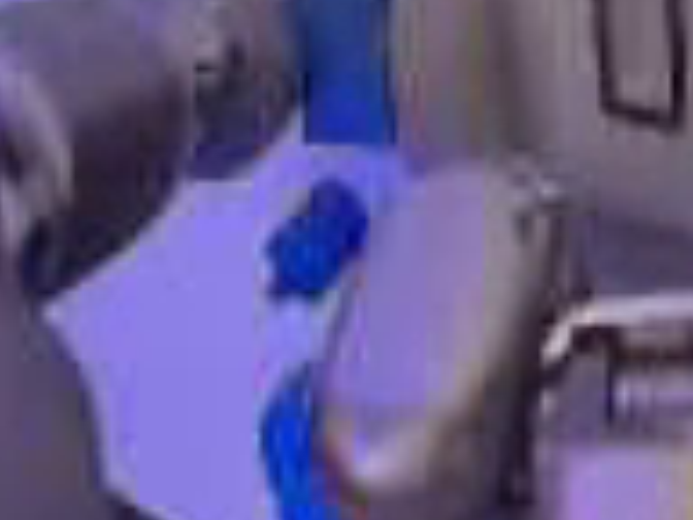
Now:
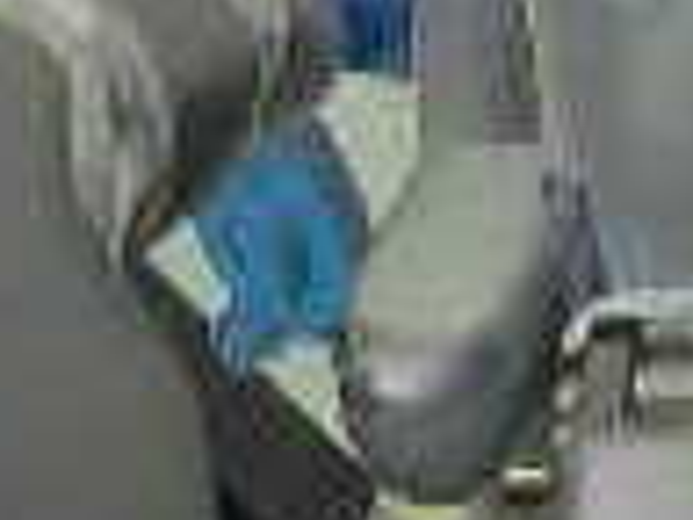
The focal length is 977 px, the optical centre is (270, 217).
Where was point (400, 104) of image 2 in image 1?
hidden
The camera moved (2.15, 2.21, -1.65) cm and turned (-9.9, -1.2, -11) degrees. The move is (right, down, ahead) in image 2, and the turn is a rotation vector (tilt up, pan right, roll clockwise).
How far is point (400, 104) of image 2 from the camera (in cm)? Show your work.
In image 1: hidden, so can't triangulate
Depth by eye ≈ 19.4 cm
